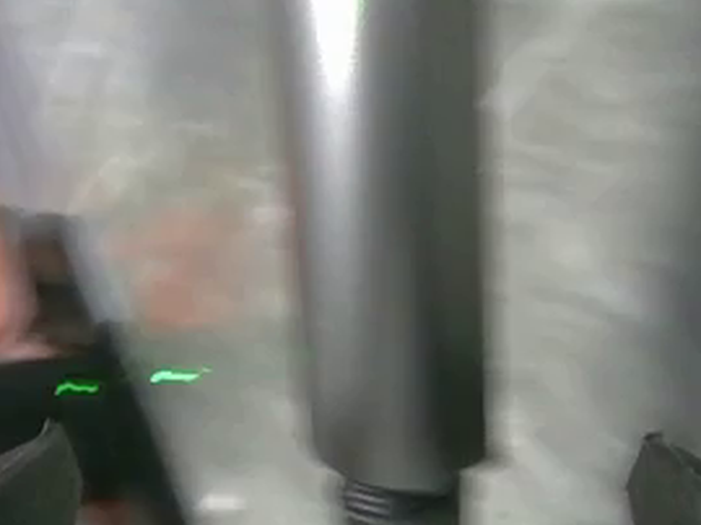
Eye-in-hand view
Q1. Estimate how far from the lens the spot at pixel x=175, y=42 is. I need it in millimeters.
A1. 351 mm

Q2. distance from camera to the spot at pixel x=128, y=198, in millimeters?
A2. 405 mm

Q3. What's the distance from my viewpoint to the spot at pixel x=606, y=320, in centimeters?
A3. 18.3 cm

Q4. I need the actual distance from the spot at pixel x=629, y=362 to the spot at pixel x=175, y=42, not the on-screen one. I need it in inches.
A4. 8.8 in

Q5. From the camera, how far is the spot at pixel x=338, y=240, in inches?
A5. 5.5 in

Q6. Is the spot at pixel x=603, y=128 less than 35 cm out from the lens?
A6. Yes

